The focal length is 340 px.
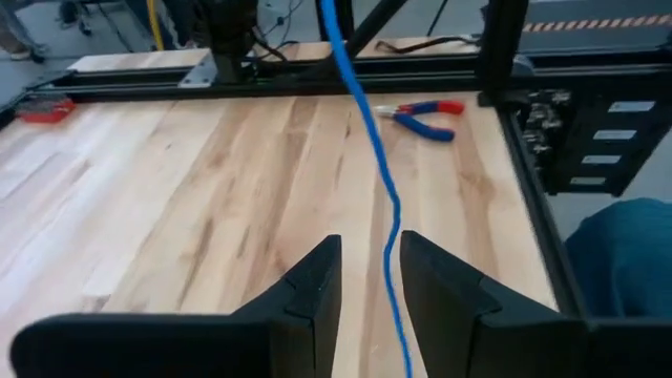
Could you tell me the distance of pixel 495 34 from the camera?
39.2 cm

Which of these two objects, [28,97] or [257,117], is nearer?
[257,117]

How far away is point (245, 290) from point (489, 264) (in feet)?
0.658

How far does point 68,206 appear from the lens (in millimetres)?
374

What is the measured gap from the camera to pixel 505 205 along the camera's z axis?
314 mm

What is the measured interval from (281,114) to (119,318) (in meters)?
0.441

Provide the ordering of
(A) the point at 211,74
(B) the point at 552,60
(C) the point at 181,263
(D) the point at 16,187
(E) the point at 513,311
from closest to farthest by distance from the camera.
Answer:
(E) the point at 513,311
(C) the point at 181,263
(D) the point at 16,187
(B) the point at 552,60
(A) the point at 211,74

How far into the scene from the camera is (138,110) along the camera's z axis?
506 mm

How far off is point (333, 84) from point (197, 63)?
0.236m

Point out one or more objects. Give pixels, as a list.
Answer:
- blue cord (381, 160)

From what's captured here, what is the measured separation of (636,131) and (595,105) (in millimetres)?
72

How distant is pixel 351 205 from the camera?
334 mm

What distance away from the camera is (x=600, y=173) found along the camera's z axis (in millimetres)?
494

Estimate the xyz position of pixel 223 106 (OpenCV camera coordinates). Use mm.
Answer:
(-166, -123, 488)

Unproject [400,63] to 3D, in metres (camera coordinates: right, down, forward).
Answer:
(0.089, -0.184, 0.486)

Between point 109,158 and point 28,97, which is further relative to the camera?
point 28,97

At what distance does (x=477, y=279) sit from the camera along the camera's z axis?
0.236ft

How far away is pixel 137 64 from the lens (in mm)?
615
